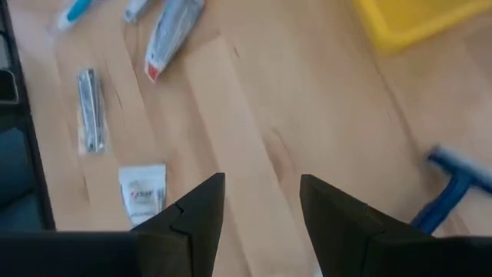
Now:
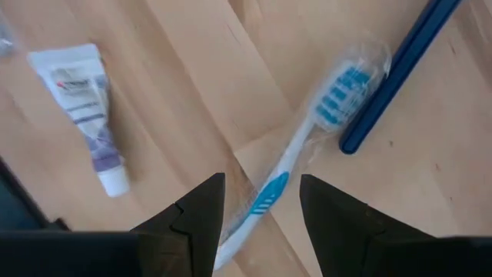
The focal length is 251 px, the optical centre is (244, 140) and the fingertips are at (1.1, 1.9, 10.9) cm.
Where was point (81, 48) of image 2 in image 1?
[155, 167]
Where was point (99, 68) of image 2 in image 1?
[163, 181]
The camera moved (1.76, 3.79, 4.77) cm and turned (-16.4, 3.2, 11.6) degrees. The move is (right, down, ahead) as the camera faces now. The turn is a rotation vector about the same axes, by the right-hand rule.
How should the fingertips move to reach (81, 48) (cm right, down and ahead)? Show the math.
Match in image 1: (155, 167)
Lens distortion: small
Without the rotation = (155, 167) rotated by (16.4, -3.2, -11.6) degrees = (139, 114)
Disparity in y = 114 − 48 = 66 px
Pixels from centre = 114 − 140 = -26 px
Depth = (focal length × move down − pixels from centre × move ahead) ÷ disparity = (251 × 3.79 − (-26) × 4.77) ÷ 66 = (951.29 − (-124.02)) ÷ 66 = 1075.31 ÷ 66 = 16.3 cm
Right of the camera ≈ -10.7 cm
Down from the camera ≈ -6.1 cm
From the fingertips = (right, down, depth) − fingertips = (-10.7, -6.1, 16.3) − (1.1, 1.9, 10.9) = (-11.8, -8.0, 5.4) cm
Would closing now pinch that exact spot? no
